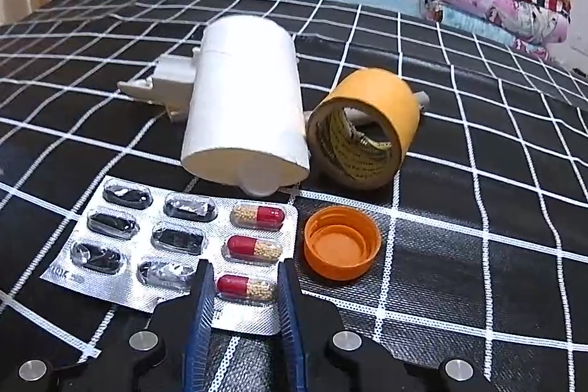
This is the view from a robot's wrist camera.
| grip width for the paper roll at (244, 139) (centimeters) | 5 |
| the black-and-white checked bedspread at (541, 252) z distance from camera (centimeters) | 14 |
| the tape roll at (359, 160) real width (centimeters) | 4 |
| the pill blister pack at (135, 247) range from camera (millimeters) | 142 |
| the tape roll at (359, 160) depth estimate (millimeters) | 165 |
